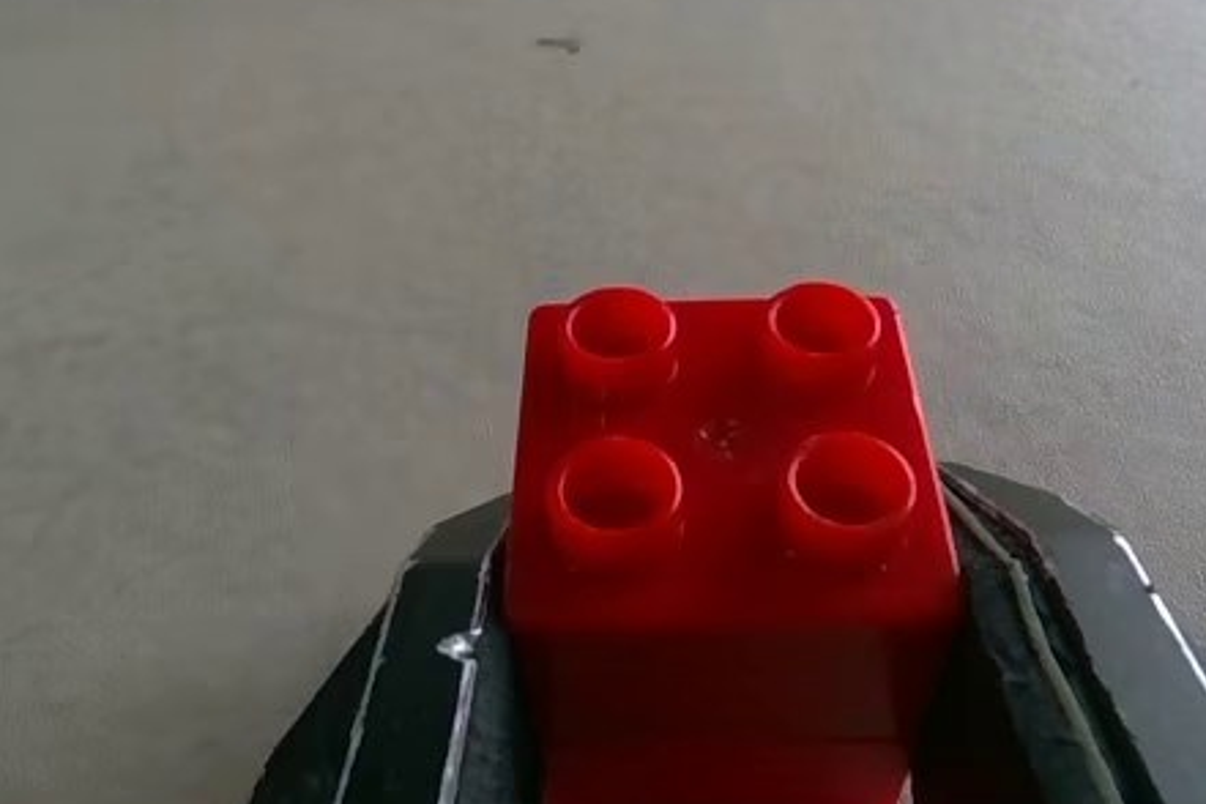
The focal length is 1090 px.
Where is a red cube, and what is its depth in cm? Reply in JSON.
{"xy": [734, 586], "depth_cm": 7.1}
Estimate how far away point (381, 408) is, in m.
0.132
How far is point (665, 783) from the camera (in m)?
0.086
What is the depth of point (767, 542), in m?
0.073
